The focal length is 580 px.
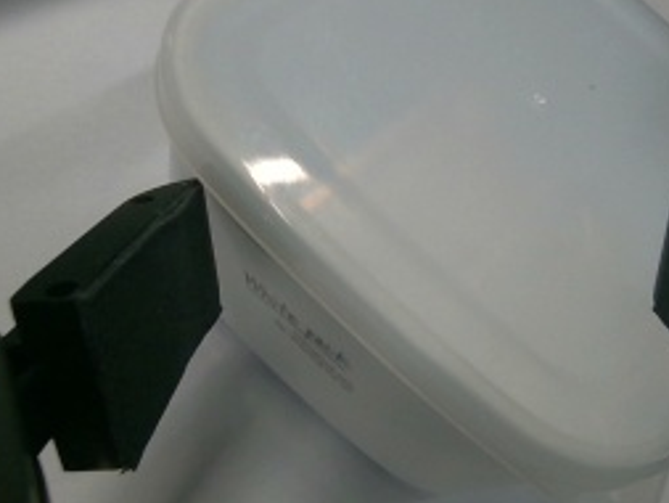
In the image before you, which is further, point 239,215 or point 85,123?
point 85,123

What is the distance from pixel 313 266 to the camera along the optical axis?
96 mm

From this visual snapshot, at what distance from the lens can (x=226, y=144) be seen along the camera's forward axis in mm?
100

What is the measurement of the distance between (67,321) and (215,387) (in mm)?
73

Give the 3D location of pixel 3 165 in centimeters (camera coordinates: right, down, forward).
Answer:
(-8.2, -2.2, 15.3)

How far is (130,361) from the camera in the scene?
3.07 inches

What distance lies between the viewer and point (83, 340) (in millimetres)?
69

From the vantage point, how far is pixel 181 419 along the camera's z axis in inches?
5.21

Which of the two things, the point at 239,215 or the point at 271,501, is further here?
the point at 271,501

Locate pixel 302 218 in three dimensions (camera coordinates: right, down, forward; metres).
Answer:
(-0.005, -0.006, 0.097)

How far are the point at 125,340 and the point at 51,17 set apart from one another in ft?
0.471

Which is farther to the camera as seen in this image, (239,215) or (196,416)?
(196,416)

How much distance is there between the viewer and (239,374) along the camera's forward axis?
140 mm

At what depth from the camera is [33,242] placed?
144 mm

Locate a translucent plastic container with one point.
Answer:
[434, 189]

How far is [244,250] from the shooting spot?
10.7cm

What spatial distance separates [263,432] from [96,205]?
0.234 feet

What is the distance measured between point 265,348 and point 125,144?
0.237ft
